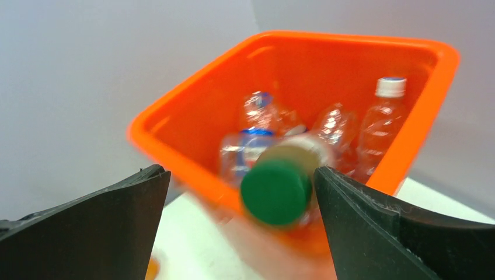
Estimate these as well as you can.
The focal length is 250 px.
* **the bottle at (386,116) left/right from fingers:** Right by 7.3in
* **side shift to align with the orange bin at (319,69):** Right by 4.7in
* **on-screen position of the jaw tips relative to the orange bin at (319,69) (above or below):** Below
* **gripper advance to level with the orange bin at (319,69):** 10.2in
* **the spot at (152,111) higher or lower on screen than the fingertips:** Higher
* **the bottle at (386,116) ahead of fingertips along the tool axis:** 6.0in
